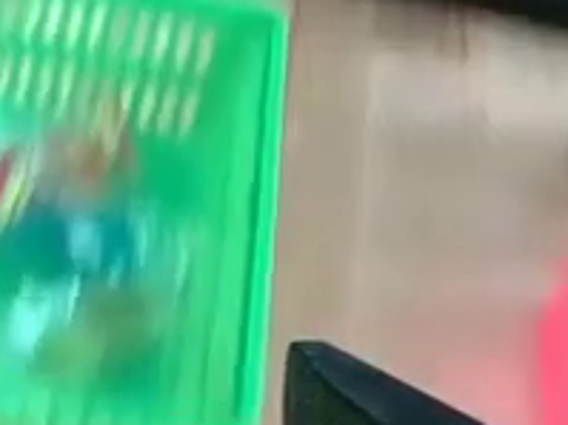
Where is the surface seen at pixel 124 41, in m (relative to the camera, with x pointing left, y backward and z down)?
(0.051, -0.294, -0.055)

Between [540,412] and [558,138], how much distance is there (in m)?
0.12

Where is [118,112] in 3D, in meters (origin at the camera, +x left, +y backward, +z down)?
(0.055, -0.302, -0.033)

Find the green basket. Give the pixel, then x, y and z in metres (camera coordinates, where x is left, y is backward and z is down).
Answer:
[58,195], at (0.066, -0.265, -0.005)

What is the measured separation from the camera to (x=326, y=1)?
15.59 inches

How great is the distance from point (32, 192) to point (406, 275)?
4.87 inches

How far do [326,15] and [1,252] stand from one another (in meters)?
0.19

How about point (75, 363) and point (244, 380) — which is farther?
point (75, 363)

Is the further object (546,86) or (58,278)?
(546,86)

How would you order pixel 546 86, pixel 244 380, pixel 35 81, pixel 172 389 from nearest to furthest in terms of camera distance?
pixel 244 380 → pixel 172 389 → pixel 35 81 → pixel 546 86

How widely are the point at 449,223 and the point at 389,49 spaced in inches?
3.44

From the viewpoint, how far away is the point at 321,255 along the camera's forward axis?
0.31 meters

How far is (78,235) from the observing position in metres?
0.26

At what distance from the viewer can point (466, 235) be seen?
13.04 inches

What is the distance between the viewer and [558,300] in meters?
0.30

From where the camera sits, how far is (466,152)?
358mm

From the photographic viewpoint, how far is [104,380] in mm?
231

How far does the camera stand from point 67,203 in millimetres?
264
